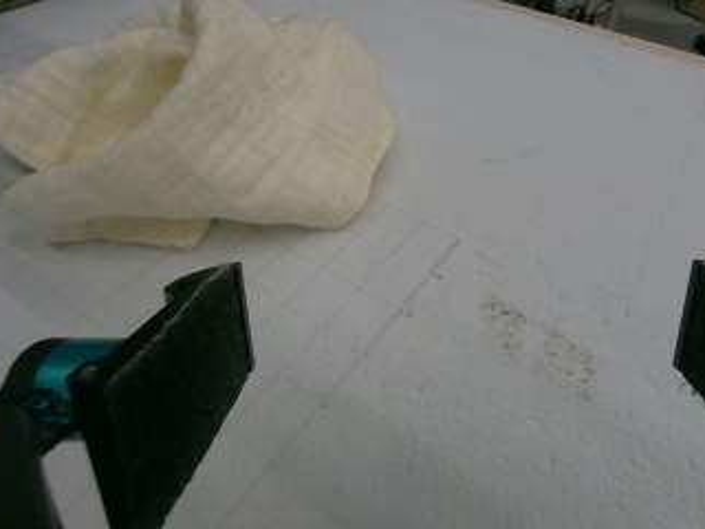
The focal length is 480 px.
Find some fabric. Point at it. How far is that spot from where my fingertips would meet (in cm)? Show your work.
Where the fingertips would meet: pixel (449, 291), depth ≈ 11.2 cm
Fabric: pixel (205, 117), depth ≈ 17.6 cm
Ahead = object depth - fingertip depth = 17.6 - 11.2 = 6.4 cm
Right of the fingertips ≈ -8.5 cm
Down from the fingertips ≈ -6.0 cm
Distance = √(ahead² + right² + down²) = √(6.4² + (-8.5)² + (-6.0)²) = 12.2 cm
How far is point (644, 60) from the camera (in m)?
0.351
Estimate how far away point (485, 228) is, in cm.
22.4
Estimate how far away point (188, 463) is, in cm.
7.1
